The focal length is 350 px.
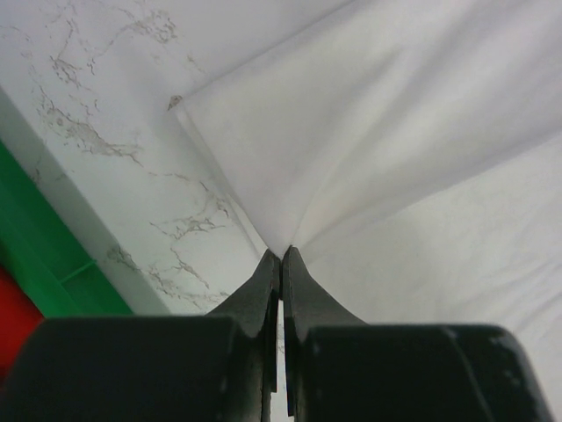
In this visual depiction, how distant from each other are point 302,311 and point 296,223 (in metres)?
0.14

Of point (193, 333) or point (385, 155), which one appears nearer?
point (193, 333)

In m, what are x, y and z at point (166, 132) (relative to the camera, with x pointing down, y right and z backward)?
(-0.051, -0.076, -0.219)

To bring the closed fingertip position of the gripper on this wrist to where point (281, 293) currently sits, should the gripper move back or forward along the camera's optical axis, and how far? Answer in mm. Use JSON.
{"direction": "back", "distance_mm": 47}

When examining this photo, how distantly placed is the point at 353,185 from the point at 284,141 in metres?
0.05

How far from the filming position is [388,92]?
0.20 meters

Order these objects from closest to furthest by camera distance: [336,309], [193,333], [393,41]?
1. [193,333]
2. [336,309]
3. [393,41]

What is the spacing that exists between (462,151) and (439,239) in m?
0.06

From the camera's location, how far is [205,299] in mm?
243

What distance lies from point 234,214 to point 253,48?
103 mm

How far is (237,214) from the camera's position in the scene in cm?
22.8

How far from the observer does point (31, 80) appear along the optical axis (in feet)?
0.71

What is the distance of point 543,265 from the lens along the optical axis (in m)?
0.22

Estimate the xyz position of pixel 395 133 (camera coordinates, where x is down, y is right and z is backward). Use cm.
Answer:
(-4.8, 6.7, -21.1)

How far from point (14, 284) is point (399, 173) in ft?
0.74

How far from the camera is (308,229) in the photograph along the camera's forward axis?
228mm

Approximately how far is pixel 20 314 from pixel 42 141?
0.366 feet

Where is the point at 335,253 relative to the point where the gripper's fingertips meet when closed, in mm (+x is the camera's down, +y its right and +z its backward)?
(9, 35, -82)

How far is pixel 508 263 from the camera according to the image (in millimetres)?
225

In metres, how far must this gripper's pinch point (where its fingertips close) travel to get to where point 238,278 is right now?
0.10

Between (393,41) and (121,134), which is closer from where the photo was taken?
(393,41)

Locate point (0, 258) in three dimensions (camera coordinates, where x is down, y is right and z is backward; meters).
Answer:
(0.023, -0.144, -0.172)

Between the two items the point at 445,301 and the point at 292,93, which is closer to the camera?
the point at 292,93

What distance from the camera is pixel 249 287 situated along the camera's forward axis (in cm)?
10.0

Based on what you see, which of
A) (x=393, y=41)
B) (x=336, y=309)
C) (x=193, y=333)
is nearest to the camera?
(x=193, y=333)

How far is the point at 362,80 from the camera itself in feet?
0.67

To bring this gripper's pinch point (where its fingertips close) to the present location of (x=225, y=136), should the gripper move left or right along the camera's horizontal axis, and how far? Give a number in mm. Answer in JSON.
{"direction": "left", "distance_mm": 37}
